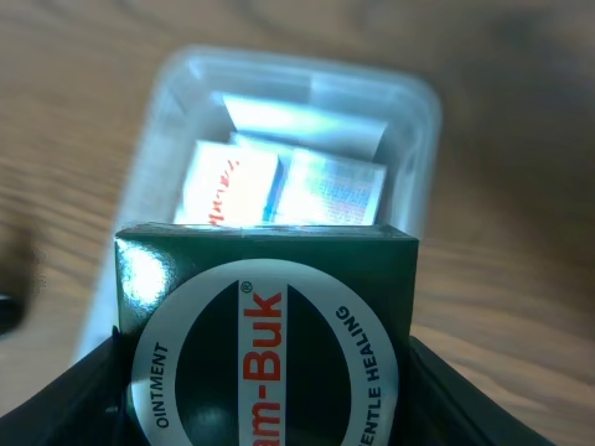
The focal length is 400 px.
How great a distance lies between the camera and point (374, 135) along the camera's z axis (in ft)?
0.730

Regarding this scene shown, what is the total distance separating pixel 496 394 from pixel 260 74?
232 mm

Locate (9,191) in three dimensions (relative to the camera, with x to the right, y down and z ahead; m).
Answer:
(-0.225, -0.025, 0.295)

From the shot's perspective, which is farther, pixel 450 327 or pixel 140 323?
pixel 450 327

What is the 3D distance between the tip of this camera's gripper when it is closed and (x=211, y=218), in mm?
133

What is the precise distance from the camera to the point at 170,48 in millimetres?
306

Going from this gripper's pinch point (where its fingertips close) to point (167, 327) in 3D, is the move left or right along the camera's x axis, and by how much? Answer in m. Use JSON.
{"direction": "left", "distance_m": 0.018}

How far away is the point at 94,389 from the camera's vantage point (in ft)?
0.228

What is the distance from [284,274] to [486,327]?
0.223 meters

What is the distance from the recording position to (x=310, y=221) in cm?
23.9

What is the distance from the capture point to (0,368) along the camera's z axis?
0.272 metres

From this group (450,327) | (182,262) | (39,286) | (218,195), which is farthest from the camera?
(39,286)

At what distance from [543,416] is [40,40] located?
0.452 metres

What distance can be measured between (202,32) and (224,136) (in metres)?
0.120

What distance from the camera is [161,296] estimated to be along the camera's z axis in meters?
0.077

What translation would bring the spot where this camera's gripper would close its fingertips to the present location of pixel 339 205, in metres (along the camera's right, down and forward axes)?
(0.032, -0.045, 0.146)

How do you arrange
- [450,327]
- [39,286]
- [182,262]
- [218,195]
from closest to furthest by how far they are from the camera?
[182,262], [218,195], [450,327], [39,286]

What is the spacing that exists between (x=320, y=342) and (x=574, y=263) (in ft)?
0.809

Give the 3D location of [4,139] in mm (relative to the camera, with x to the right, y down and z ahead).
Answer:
(-236, -67, 303)

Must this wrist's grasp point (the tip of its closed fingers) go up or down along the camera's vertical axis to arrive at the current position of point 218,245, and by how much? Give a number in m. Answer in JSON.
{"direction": "up", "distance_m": 0.030}

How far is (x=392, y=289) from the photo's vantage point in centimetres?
8.0

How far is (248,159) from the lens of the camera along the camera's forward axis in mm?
222

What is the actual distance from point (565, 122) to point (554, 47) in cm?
5.4

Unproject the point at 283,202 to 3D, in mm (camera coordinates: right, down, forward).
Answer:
(-9, -12, 240)

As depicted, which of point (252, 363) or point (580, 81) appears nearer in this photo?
point (252, 363)

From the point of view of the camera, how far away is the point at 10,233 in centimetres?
28.9

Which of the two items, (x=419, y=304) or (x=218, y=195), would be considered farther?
(x=419, y=304)
